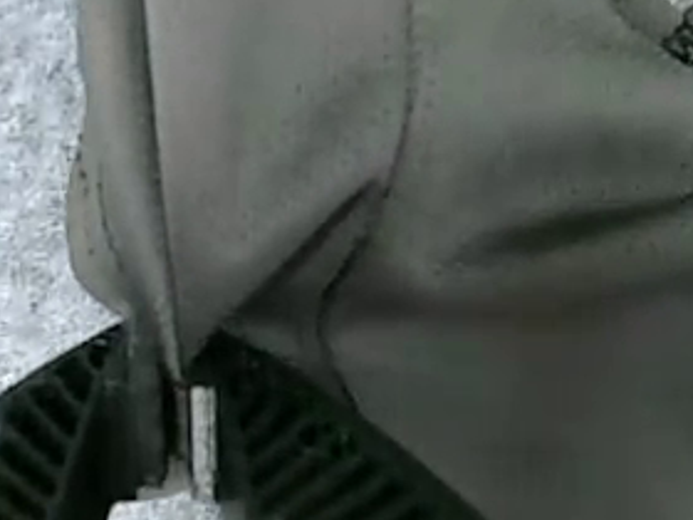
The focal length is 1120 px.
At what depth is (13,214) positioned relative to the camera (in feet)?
0.545

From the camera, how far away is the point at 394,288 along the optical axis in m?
0.160

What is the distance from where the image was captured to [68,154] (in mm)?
164

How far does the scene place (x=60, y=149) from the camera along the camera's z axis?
0.537 ft

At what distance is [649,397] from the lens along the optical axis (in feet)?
0.564

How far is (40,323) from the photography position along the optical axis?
174mm
